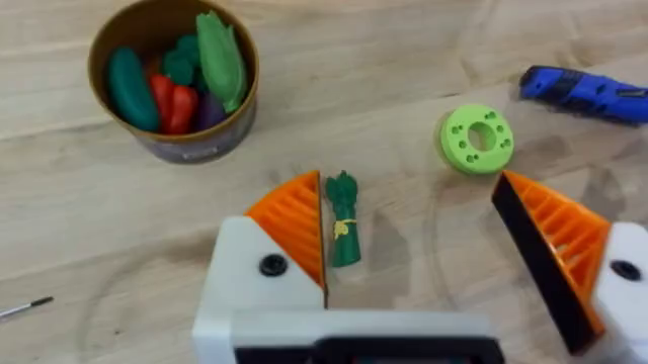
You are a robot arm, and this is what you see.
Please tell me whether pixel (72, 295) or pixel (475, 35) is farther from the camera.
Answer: pixel (475, 35)
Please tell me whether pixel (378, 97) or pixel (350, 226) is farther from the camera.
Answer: pixel (378, 97)
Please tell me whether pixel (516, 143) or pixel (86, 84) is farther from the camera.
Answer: pixel (516, 143)
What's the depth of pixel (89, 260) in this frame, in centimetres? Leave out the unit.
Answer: 36.0
